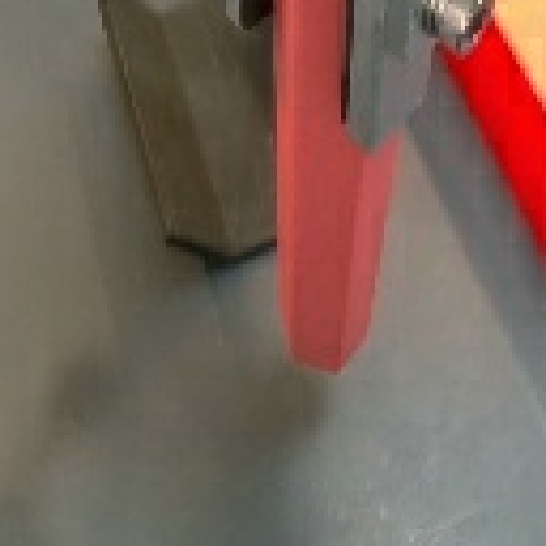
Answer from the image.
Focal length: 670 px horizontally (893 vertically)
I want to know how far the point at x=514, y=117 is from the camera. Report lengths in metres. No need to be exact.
0.30 m.
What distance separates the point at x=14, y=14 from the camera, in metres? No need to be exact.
0.35 m.
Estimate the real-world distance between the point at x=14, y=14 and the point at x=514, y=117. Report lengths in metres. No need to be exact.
0.26 m.
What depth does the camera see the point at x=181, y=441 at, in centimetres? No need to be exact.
27 cm.
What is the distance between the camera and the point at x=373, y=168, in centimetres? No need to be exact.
18 cm.
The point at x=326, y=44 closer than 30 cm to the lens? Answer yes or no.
Yes.
